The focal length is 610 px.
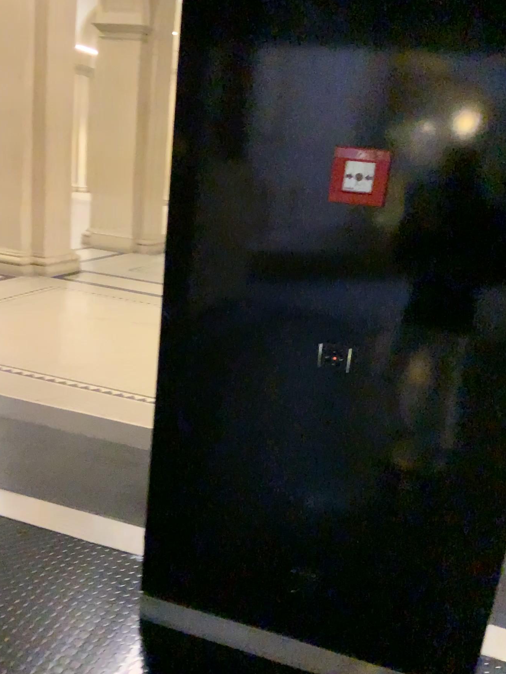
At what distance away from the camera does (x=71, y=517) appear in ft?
7.98

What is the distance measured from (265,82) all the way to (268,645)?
5.36ft

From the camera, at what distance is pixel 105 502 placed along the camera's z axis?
101 inches

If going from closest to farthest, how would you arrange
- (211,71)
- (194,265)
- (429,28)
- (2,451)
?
(429,28) → (211,71) → (194,265) → (2,451)

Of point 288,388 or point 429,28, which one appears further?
point 288,388

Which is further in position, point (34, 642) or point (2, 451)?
point (2, 451)

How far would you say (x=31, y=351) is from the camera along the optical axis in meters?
4.28

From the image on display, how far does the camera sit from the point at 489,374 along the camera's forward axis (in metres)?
1.50

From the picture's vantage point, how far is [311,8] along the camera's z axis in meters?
1.43

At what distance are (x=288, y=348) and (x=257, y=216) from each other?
36 centimetres

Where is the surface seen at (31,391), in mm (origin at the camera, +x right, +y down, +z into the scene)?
(-1332, 327, 3649)

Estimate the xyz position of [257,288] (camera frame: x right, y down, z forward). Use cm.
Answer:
(1, -13, 164)

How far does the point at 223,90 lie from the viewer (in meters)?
1.54

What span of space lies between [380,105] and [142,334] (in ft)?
11.9

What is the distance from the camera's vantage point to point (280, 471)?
175 centimetres

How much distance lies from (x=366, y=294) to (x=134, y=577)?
1.34 meters

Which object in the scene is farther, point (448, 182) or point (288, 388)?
point (288, 388)

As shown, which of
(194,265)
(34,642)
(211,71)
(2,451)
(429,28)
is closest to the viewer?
(429,28)

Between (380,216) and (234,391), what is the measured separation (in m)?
0.62

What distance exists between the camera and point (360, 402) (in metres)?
1.63

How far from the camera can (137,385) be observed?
12.7 ft

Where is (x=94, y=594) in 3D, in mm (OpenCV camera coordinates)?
(-536, 869, 2066)

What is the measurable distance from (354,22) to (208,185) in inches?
20.7
